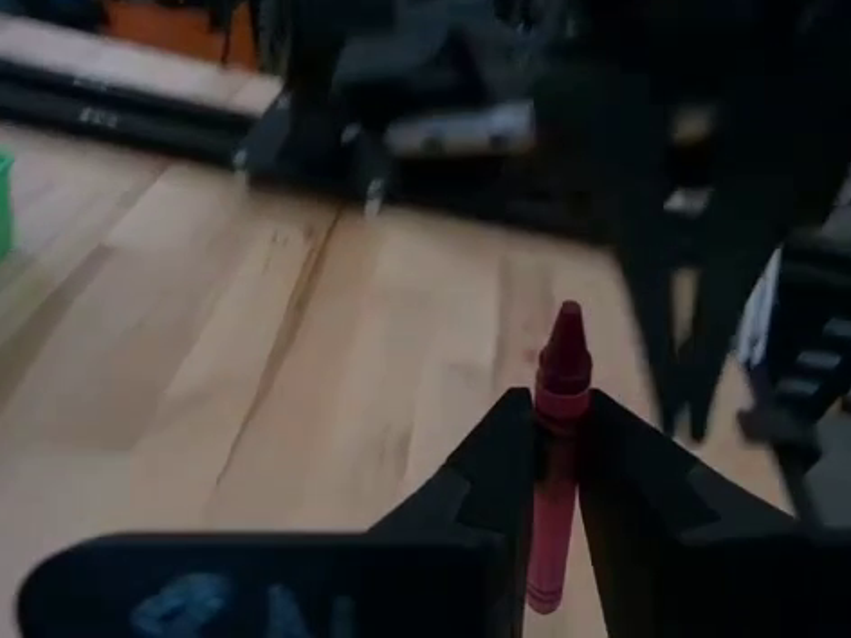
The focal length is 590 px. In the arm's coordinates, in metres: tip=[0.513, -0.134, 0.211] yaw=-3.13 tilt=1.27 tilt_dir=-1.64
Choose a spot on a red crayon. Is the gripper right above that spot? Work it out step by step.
Red crayon: at (556, 422)
Where the gripper would land: below the image
Gap right in the image ≈ -0.005 m
Gap up in the image ≈ -0.012 m, ignoring height (the point only appears above the landing spot because of the viewpoint)
Image right, in the arm's axes = (cos(yaw), sin(yaw)) = (cos(-3.13), sin(-3.13)) = (-1.000, -0.012)
Image up, in the arm's axes = (-sin(yaw), cos(yaw)) = (0.012, -1.000)
Move = gap right · image right + gap up · image up = -0.005 · (-1.000, -0.012) + (-0.012) · (0.012, -1.000) = (0.005, 0.012) m
Goal = tip + move = (0.513, -0.134) + (0.005, 0.012) = (0.518, -0.122) m
Distance to move = √(0.005² + 0.012²) = 0.013 m
Lined up (within 0.02 m)? 0.013 < 0.02, so yes
